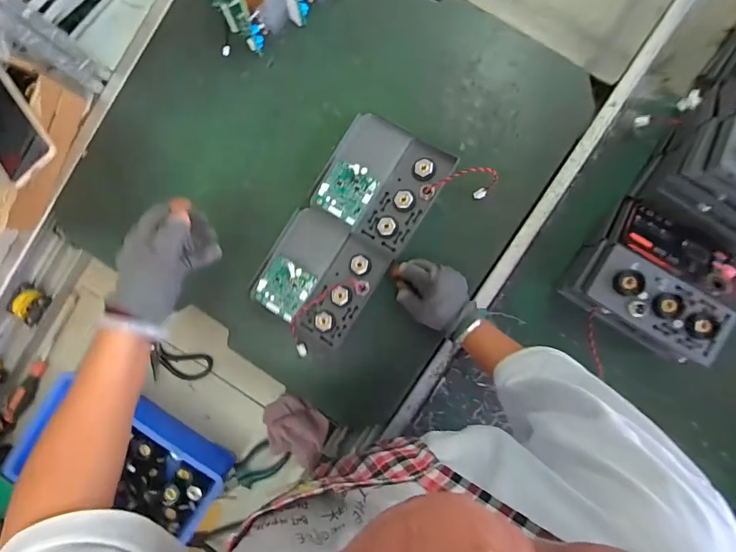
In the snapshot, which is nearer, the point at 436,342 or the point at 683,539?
the point at 683,539

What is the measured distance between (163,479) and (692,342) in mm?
763

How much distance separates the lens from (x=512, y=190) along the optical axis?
1.991ft

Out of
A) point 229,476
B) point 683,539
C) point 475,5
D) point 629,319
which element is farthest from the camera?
point 229,476

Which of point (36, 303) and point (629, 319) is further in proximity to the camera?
point (36, 303)

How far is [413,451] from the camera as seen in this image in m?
0.373

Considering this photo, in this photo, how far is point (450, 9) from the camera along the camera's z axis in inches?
23.64

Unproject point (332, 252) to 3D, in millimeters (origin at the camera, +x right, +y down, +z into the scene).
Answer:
(-54, -33, 591)

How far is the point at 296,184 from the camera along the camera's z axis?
600 millimetres

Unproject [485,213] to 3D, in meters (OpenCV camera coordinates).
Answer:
(0.160, -0.087, 0.608)

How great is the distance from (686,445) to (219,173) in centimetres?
76.4

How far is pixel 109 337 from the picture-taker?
0.333m

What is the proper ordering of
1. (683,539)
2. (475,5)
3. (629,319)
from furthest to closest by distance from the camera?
(475,5), (629,319), (683,539)

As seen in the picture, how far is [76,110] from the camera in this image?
22.48 inches

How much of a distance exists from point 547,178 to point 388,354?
32.6 centimetres

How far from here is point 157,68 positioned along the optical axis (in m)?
0.562

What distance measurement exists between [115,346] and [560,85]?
24.36 inches

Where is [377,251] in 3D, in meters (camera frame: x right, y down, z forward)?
(0.010, -0.033, 0.581)

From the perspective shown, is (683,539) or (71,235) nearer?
(683,539)

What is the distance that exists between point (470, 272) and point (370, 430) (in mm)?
286

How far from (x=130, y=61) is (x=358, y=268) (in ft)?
1.536

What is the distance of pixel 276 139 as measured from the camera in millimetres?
591

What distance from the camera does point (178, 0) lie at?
0.586m
